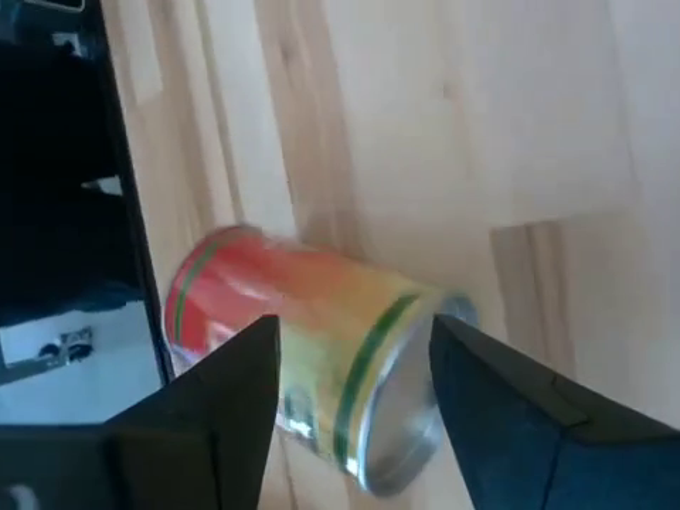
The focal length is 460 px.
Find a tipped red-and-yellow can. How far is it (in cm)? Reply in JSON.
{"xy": [308, 371], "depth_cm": 13.5}
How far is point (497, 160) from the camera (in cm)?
15.3
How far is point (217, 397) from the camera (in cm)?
6.5
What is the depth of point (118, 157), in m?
0.331
